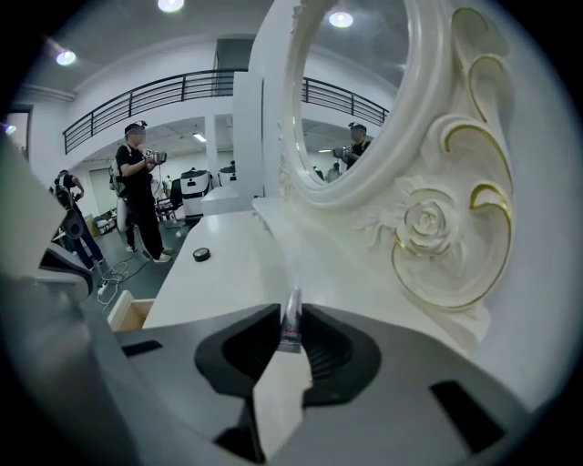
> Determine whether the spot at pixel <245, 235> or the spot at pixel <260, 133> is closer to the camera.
the spot at pixel <245, 235>
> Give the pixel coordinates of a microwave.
I can't tell, because I don't see any microwave.
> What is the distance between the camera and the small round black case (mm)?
336 mm
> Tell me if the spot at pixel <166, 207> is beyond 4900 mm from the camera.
no
